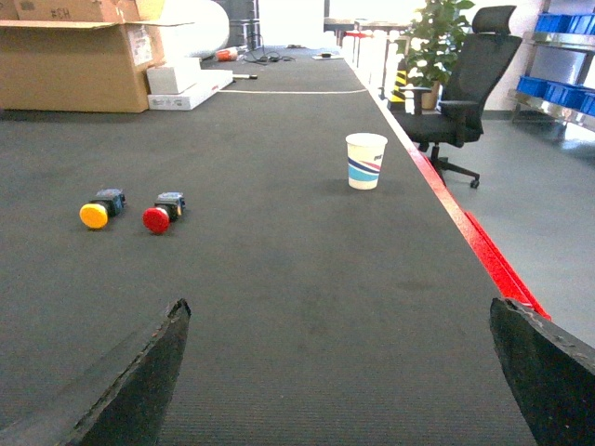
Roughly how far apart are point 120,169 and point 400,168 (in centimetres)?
59.0

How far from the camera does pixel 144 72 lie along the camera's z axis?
1161 mm

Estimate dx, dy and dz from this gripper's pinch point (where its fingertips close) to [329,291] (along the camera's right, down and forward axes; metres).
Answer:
(0.022, 0.050, 0.347)

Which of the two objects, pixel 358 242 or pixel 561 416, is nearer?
pixel 561 416

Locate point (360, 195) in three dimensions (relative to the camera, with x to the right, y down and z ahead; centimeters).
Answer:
(10.2, -6.4, 67.9)

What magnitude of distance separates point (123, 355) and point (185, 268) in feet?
1.392

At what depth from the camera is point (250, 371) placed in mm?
352

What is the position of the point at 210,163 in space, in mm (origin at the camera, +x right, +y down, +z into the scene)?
(-203, -146, 811)

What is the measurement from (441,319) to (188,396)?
270 mm

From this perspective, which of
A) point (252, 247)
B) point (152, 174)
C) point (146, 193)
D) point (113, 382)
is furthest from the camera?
point (152, 174)

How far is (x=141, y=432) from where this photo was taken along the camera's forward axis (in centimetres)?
7.7

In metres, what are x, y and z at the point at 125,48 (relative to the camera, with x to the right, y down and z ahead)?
(-0.512, -0.525, 1.067)

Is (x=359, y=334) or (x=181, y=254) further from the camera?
(x=181, y=254)

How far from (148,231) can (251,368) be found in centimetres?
30.4

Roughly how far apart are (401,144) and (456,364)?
0.677m

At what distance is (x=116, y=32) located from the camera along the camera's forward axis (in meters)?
1.041

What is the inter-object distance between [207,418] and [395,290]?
0.251 m

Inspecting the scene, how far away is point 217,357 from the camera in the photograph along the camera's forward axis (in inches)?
14.36

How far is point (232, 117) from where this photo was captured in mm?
1126

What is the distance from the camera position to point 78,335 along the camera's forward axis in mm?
386

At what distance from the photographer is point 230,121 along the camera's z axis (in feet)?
3.593

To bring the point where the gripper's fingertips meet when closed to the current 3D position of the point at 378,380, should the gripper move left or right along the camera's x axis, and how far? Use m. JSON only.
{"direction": "right", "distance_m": 0.060}

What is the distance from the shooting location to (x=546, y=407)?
7.9cm

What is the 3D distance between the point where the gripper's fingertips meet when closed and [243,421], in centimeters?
25.8

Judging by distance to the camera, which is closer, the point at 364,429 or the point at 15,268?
the point at 364,429

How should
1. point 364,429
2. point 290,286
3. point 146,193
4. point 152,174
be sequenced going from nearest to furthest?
1. point 364,429
2. point 290,286
3. point 146,193
4. point 152,174

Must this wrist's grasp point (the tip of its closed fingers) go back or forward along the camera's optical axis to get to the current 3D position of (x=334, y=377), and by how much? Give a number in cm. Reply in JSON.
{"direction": "forward", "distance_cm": 24.5}
